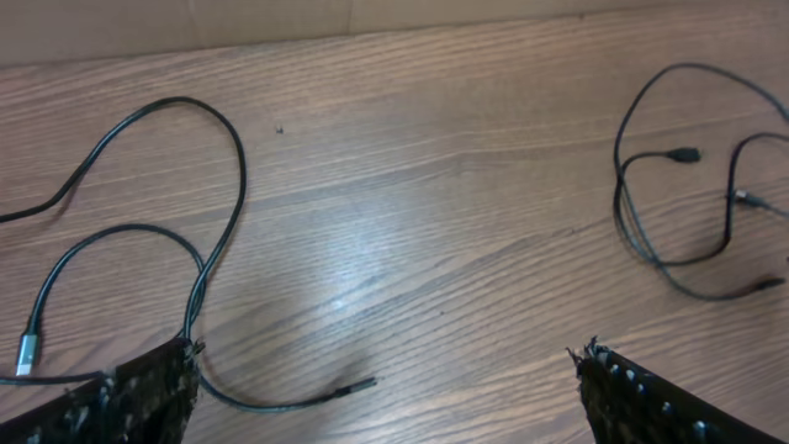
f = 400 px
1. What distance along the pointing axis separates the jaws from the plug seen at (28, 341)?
around 163 mm
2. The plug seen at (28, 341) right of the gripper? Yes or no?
no
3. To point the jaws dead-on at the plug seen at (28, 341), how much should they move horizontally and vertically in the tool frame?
left: 283 mm; down: 145 mm
